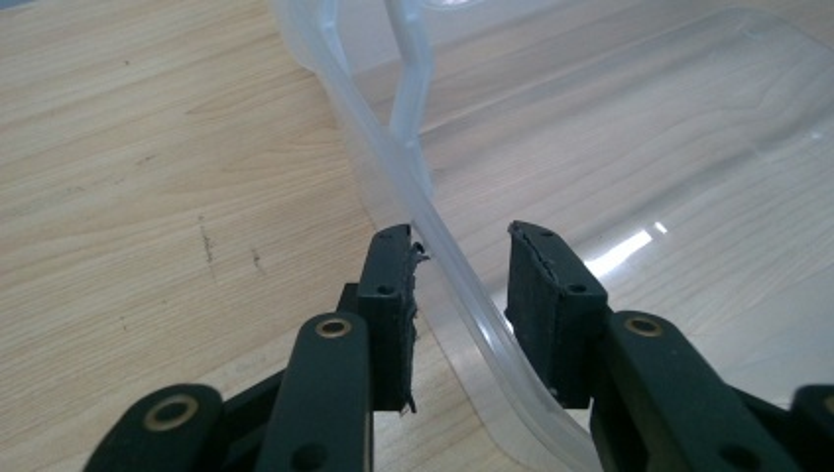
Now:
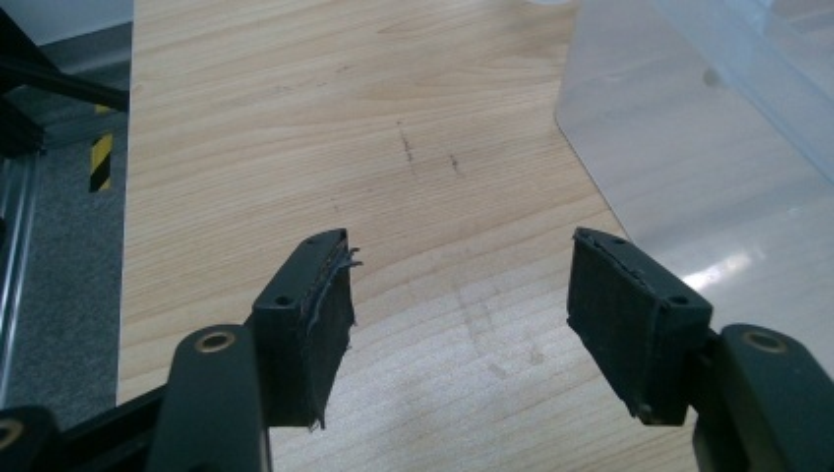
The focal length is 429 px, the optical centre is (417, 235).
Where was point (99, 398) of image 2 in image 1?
out of view
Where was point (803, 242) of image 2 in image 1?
[503, 367]
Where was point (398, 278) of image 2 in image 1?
hidden
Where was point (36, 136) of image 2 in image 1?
out of view
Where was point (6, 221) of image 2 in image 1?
out of view
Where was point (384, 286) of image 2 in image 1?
hidden
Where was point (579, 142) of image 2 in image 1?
[377, 224]
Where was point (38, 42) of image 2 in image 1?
out of view
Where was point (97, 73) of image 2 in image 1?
out of view
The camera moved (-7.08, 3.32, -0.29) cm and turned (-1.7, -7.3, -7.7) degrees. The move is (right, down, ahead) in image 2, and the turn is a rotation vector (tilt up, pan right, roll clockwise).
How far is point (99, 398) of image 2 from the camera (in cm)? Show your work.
Match in image 1: out of view, so can't triangulate
Depth ~ 77.8 cm
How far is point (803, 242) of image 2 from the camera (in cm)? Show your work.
Match in image 1: (503, 367)
Lens distortion: small
Without the rotation = (503, 367) rotated by (1.7, 7.3, 7.7) degrees = (542, 371)
Parallax in x = 542 - 803 = -261 px
Pixels from centre = 542 - 417 = 125 px
Depth = (focal length * move right - pixels from centre * move ahead) / parallax = (429 * (-7.08) - 125 * (-0.29)) / (-261) = (-3037.32 - (-36.25)) / (-261) = -3001.07 / (-261) = 11.5 cm
